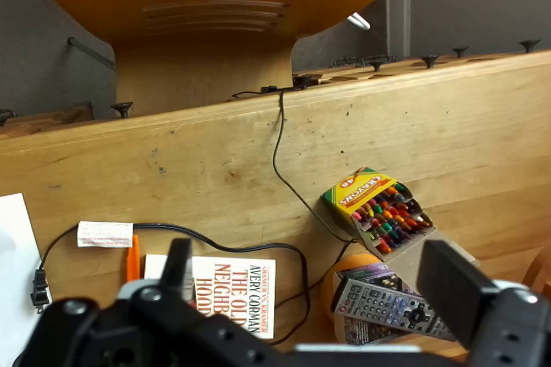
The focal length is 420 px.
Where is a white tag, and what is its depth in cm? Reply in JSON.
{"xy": [98, 234], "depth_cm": 52.0}
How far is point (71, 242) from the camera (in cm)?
54.0
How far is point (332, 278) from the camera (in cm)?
60.1
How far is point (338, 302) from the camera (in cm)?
53.3
